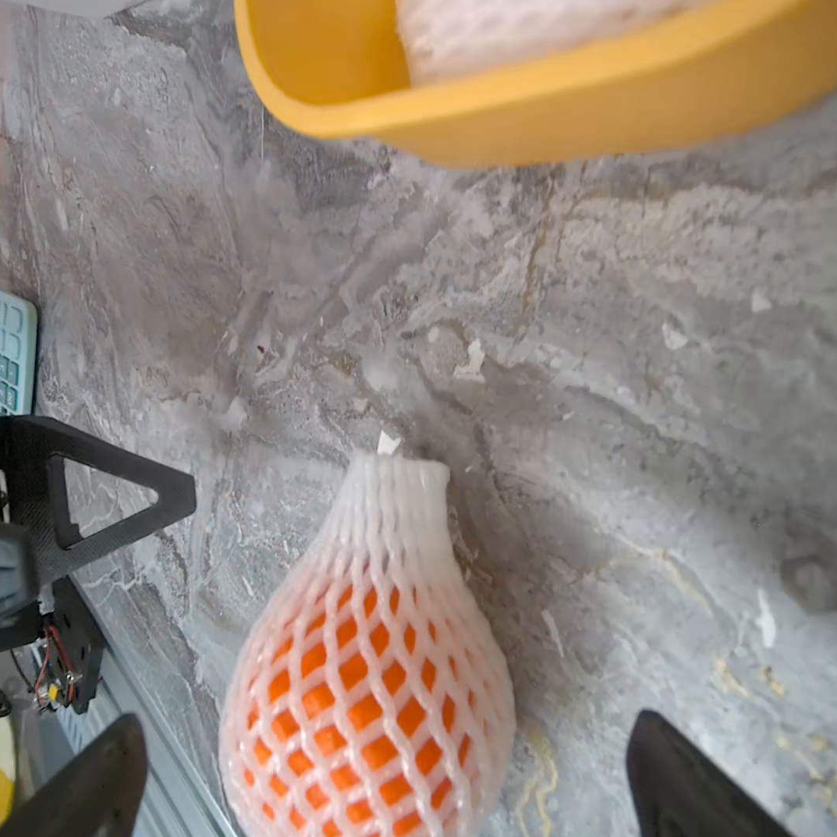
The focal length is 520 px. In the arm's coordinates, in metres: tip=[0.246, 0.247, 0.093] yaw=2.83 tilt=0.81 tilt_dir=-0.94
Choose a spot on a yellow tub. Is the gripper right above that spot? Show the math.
Yellow tub: at (773, 64)
Going straight down, the gripper lands at: (570, 623)
Offset right in the image ≈ 0.050 m
Offset up in the image ≈ 0.116 m
Image right, in the arm's axes = (cos(yaw), sin(yaw)) = (cos(2.83), sin(2.83)) = (-0.952, 0.307)
Image up, in the arm's axes = (-sin(yaw), cos(yaw)) = (-0.307, -0.952)
Move = offset right × image right + offset up × image up = 0.050 × (-0.952, 0.307) + 0.116 × (-0.307, -0.952) = (-0.083, -0.095) m
Target = tip + move = (0.246, 0.247) + (-0.083, -0.095) = (0.163, 0.152) m
Distance to move = √((-0.083)² + (-0.095)²) = 0.126 m
Lined up (within 0.02 m)? 0.126 ≥ 0.02, so no
